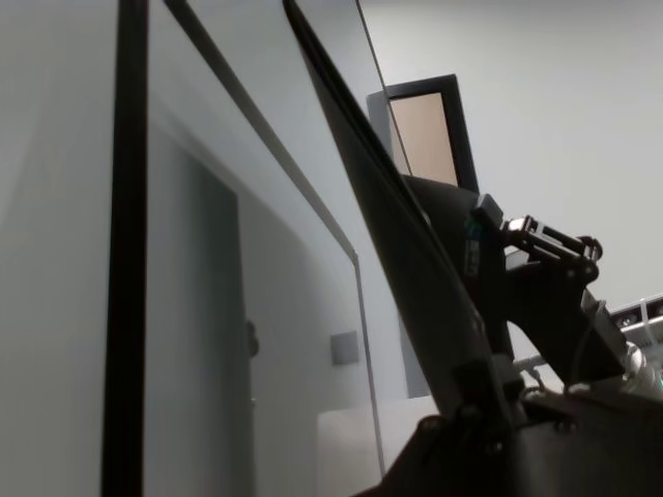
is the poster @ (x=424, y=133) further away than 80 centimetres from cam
yep

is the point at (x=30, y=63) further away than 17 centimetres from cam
nope

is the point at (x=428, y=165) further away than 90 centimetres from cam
yep

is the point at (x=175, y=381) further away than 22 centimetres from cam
nope

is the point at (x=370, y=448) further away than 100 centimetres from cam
nope

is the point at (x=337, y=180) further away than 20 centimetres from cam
yep

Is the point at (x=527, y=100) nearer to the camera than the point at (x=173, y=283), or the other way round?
the point at (x=173, y=283)

